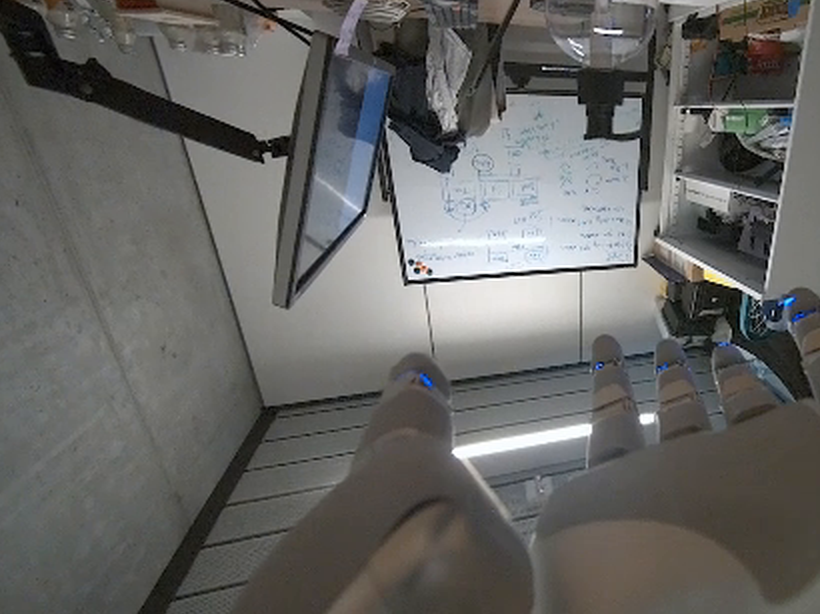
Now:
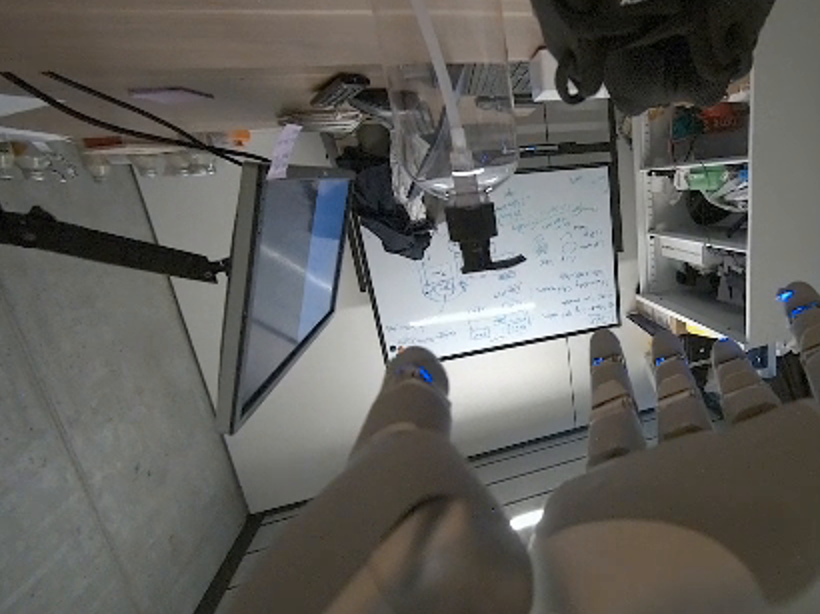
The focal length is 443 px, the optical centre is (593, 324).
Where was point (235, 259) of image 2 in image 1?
[298, 136]
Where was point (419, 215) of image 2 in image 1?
[450, 124]
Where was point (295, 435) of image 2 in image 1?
[310, 336]
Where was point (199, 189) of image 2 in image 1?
[227, 71]
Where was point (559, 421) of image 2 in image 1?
[566, 353]
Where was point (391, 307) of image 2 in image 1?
[411, 220]
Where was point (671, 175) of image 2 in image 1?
[706, 114]
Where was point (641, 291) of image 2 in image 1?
[660, 233]
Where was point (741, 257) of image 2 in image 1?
[770, 206]
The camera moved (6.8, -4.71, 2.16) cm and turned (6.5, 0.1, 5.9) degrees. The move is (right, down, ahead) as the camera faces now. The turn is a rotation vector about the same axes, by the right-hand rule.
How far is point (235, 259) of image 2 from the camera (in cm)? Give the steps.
In image 1: (298, 136)
Lens distortion: small, but non-square pixels can throw off triangulation
Depth: about 60.8 cm
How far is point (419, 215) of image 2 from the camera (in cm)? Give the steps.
In image 1: (450, 124)
Lens distortion: small, but non-square pixels can throw off triangulation
Depth: about 156.7 cm
